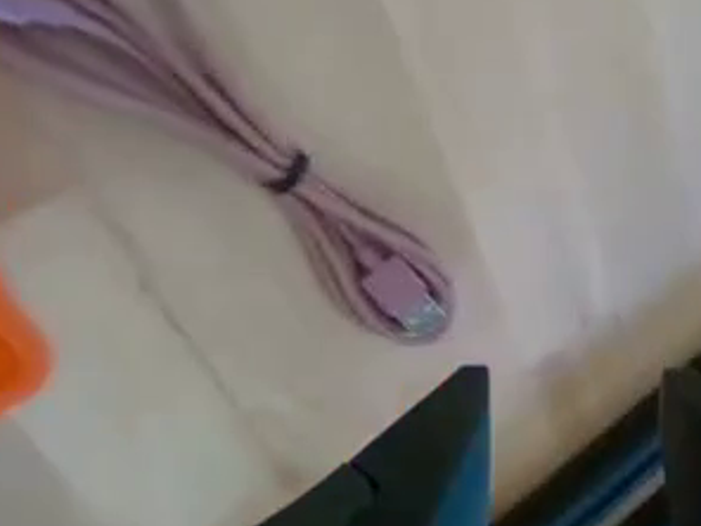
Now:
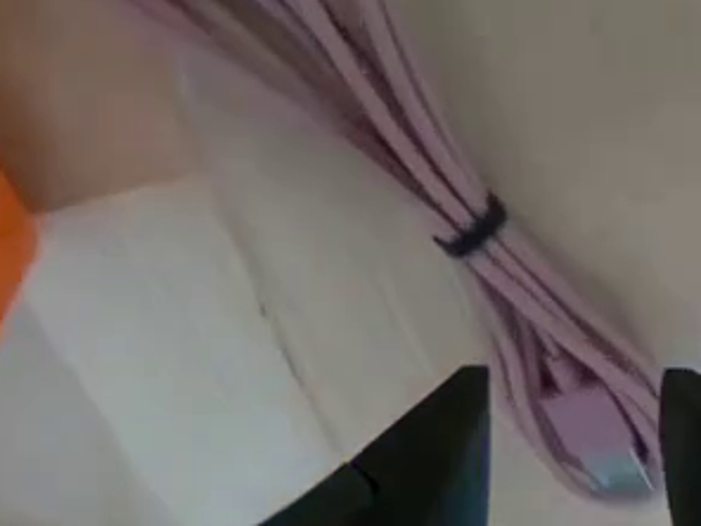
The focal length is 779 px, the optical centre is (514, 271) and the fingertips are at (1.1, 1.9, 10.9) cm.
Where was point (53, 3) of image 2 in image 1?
out of view
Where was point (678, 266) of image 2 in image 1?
[407, 159]
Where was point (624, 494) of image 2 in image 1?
[428, 331]
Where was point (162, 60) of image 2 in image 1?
[25, 102]
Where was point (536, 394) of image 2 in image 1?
[357, 279]
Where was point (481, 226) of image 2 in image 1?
[296, 163]
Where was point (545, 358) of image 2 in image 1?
[354, 251]
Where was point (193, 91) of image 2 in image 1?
[61, 120]
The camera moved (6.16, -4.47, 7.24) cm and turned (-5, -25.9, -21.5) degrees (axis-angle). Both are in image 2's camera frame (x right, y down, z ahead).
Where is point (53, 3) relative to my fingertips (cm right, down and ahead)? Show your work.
Match in image 1: out of view, so can't triangulate
Depth ~ 13.2 cm
Right of the camera = (x - centre x) * depth / focal length = (53 - 514) * 13.2 / 779 = -7.8 cm
Down from the camera = (y - centre y) * depth / focal length = (3 - 271) * 13.2 / 779 = -4.5 cm
From the fingertips = (right, down, depth) - fingertips = (-7.8, -4.5, 13.2) - (1.1, 1.9, 10.9) = (-8.9, -6.4, 2.3) cm
Would the fingertips close on that exact spot? no
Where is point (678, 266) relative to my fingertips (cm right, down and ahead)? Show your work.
Match in image 1: (407, 159)
Lens distortion: small
Without the rotation = (407, 159) rotated by (5, 25.9, 21.5) degrees = (829, 116)
Shift in x = 829 - 678 = 151 px
Pixels from centre = 829 - 514 = 315 px
Depth = (focal length * move right - pixels from centre * move ahead) / shift = (779 * 6.16 - 315 * 7.24) / 151 = (4798.64 - 2280.6) / 151 = 2518.04 / 151 = 16.7 cm
Right of the camera = (x - centre x) * depth / focal length = (678 - 514) * 16.7 / 779 = 3.5 cm
Down from the camera = (y - centre y) * depth / focal length = (266 - 271) * 16.7 / 779 = -0.1 cm
From the fingertips = (right, down, depth) - fingertips = (3.5, -0.1, 16.7) - (1.1, 1.9, 10.9) = (2.4, -2.0, 5.8) cm
Would the fingertips close on that exact spot? no
